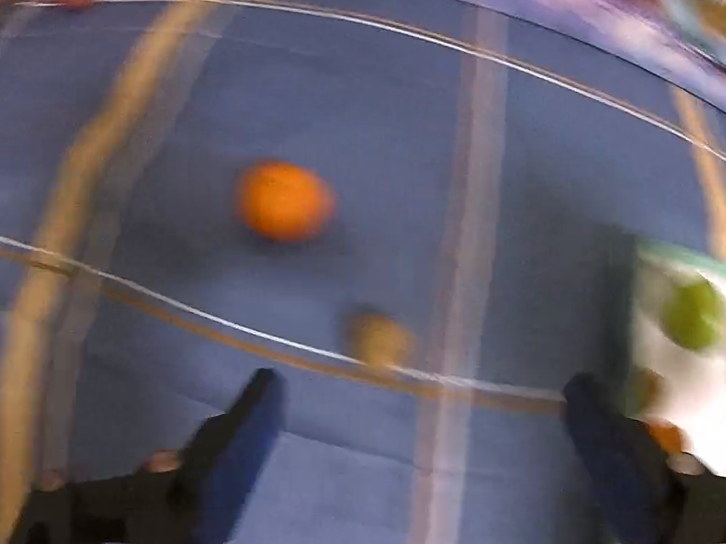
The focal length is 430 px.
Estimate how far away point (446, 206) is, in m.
0.241
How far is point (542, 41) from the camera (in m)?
0.320
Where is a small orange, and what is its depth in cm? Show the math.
Location: (286, 204)
Endpoints: (266, 237), (301, 167)
Size in the image = sqrt((301 - 266)^2 + (237 - 167)^2) = 78 px
Real size ≈ 3.8 cm
Depth = focal length * real size / size in the image = 430 * 3.8 / 78 = 20.9 cm
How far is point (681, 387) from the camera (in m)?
0.231
